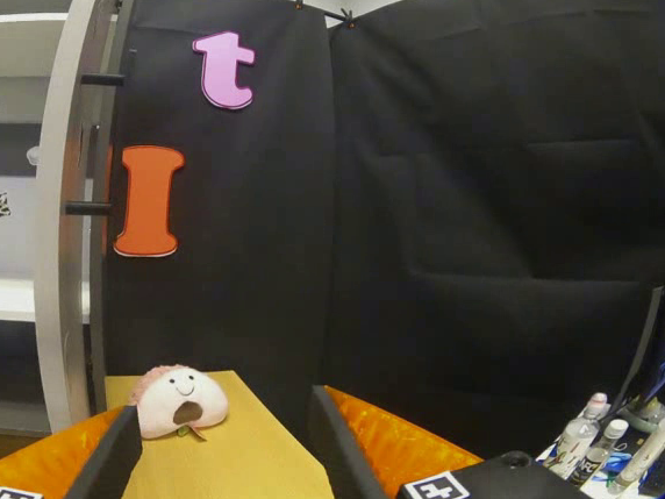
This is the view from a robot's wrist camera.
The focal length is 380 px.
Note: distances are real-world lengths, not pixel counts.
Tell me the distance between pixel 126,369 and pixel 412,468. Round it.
approx. 36 in
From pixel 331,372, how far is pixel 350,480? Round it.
approx. 41 in
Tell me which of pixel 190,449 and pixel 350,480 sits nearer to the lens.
pixel 350,480
